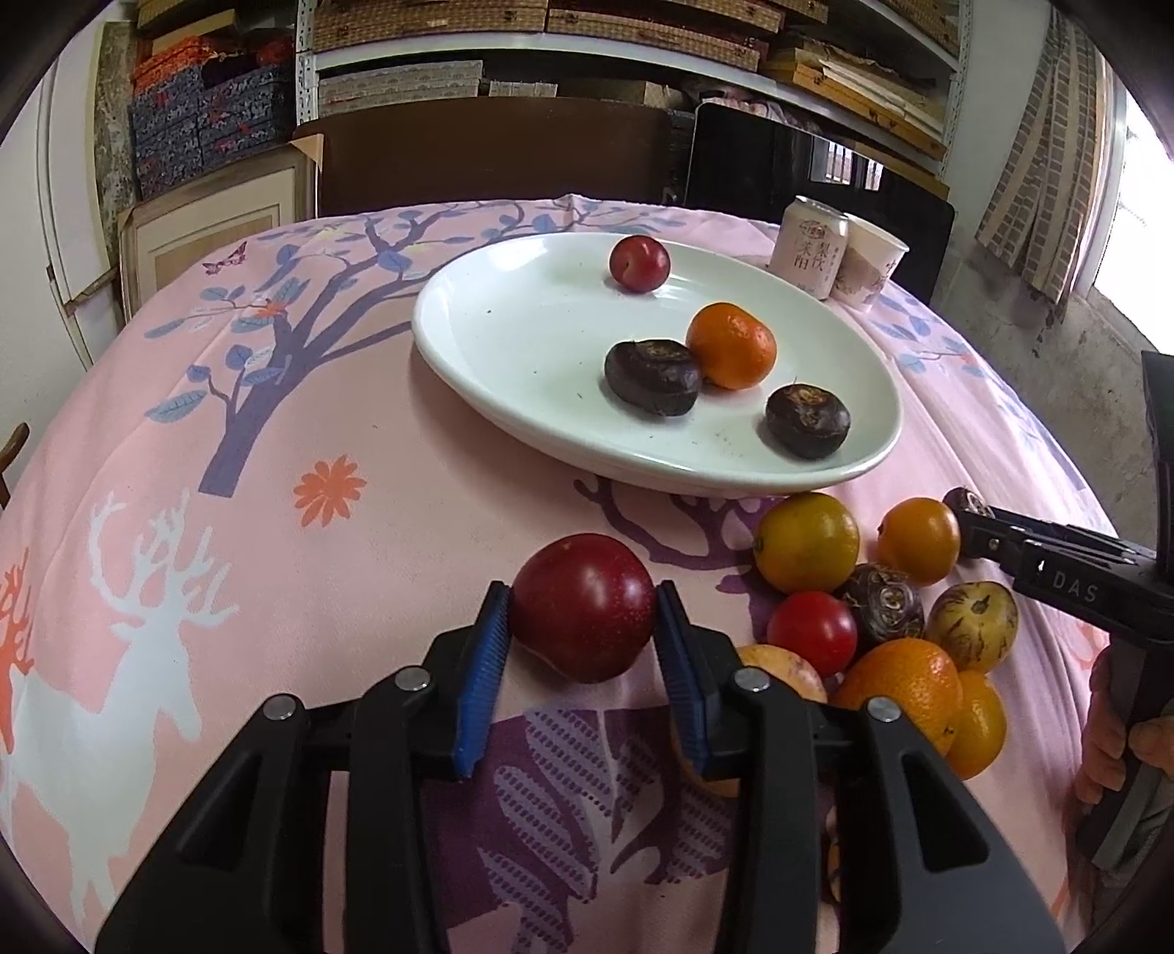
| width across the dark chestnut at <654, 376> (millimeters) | 42 |
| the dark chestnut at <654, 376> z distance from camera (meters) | 0.18 |
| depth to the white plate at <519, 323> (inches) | 10 |
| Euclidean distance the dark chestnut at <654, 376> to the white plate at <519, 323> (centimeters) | 10 |
